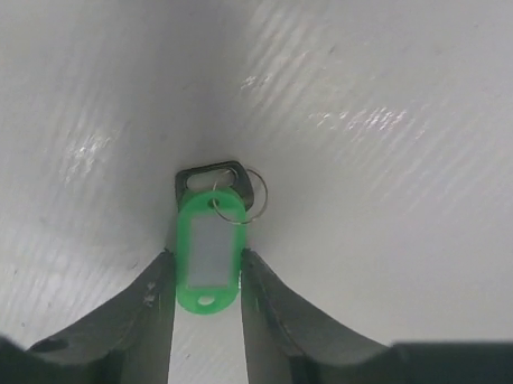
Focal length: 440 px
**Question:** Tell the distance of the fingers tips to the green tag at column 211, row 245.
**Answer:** Distance is 0.009 m.

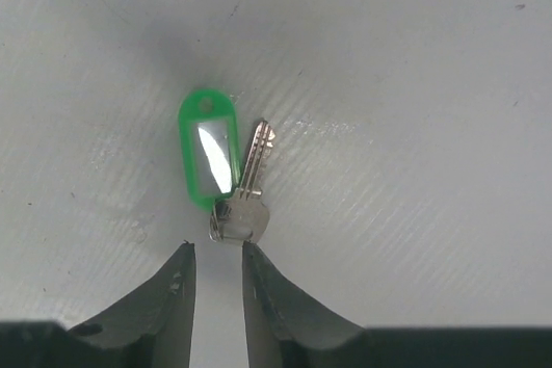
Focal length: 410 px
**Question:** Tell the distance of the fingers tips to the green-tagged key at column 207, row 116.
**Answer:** Distance is 0.051 m.

